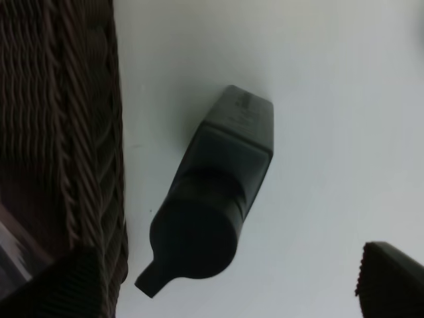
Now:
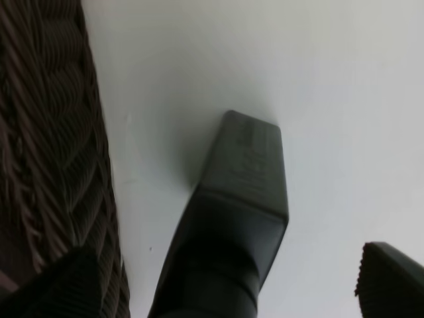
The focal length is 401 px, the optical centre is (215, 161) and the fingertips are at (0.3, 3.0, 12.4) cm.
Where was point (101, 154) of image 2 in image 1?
[115, 115]
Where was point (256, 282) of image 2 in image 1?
[243, 205]
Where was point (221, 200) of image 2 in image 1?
[220, 134]
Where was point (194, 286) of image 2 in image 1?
[195, 189]
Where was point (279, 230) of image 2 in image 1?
[265, 162]
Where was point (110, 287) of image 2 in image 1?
[113, 240]
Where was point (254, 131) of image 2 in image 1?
[250, 100]
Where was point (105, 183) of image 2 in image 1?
[117, 142]
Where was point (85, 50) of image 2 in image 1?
[111, 21]
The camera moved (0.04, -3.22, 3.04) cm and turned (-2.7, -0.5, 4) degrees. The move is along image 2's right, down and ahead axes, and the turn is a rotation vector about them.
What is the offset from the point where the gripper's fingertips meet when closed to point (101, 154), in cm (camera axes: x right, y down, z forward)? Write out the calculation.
In image 1: (115, 115)
Lens distortion: small
Without the rotation = (115, 115) rotated by (2.7, 0.5, -4) degrees = (114, 103)
Parallax in y = 103 - 154 = -51 px
Pixels from centre = 103 - 161 = -58 px
Depth = (focal length × move down - pixels from centre × move ahead) / parallax = (401 × (-3.22) - (-58) × 3.04) / (-51) = (-1291.22 - (-176.32)) / (-51) = -1114.9 / (-51) = 21.9 cm
Right of the camera = (x - centre x) × depth / focal length = (101 - 215) × 21.9 / 401 = -6.2 cm
Down from the camera = (y - centre y) × depth / focal length = (154 - 161) × 21.9 / 401 = -0.4 cm
From the fingertips = (right, down, depth) - fingertips = (-6.2, -0.4, 21.9) - (0.3, 3.0, 12.4) = (-6.5, -3.4, 9.5) cm
Between the fingers? no
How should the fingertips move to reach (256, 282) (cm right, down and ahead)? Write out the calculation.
In image 1: (243, 205)
Lens distortion: small
Without the rotation = (243, 205) rotated by (2.7, 0.5, -4) degrees = (249, 184)
Parallax in y = 184 - 282 = -98 px
Pixels from centre = 184 - 161 = 23 px
Depth = (focal length × move down - pixels from centre × move ahead) / parallax = (401 × (-3.22) - 23 × 3.04) / (-98) = (-1291.22 - 69.92) / (-98) = -1361.14 / (-98) = 13.9 cm
Right of the camera = (x - centre x) × depth / focal length = (256 - 215) × 13.9 / 401 = 1.4 cm
Down from the camera = (y - centre y) × depth / focal length = (282 - 161) × 13.9 / 401 = 4.2 cm
From the fingertips = (right, down, depth) - fingertips = (1.4, 4.2, 13.9) - (0.3, 3.0, 12.4) = (1.1, 1.2, 1.5) cm
Between the fingers? maybe
